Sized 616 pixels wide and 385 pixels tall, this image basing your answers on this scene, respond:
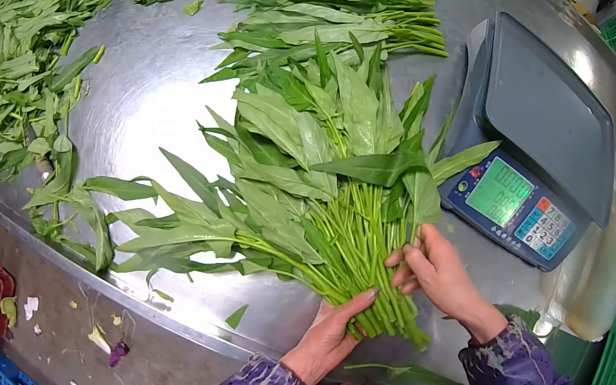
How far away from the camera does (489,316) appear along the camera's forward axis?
0.262 m

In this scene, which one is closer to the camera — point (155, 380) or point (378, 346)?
point (378, 346)

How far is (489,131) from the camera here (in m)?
0.369

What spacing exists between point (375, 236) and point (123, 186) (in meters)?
0.371

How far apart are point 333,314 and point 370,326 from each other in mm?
58

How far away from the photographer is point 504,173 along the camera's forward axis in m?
0.391

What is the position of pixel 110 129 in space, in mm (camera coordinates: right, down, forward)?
(-316, -112, 429)

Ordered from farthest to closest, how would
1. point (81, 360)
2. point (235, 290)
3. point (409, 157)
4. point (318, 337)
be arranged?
point (81, 360)
point (235, 290)
point (409, 157)
point (318, 337)

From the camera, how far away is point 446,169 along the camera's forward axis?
39.9 cm

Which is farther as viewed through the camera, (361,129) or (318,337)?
(361,129)

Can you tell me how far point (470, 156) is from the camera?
0.382 metres

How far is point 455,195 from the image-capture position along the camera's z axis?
0.424 m

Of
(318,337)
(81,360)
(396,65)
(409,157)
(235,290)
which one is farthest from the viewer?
(81,360)

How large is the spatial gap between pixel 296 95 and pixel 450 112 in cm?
26.9

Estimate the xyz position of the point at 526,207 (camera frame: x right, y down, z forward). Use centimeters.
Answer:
(34.6, 1.4, 40.1)

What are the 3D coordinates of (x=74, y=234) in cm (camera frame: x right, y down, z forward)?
(-37.7, 6.2, 40.0)

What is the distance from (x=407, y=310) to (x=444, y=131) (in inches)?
11.01

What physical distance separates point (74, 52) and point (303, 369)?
683 millimetres

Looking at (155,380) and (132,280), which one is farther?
(155,380)

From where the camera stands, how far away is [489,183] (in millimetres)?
404

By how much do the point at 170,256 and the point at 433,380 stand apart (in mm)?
457

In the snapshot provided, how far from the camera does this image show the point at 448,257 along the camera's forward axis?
0.296 metres

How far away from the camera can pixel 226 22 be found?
18.35 inches
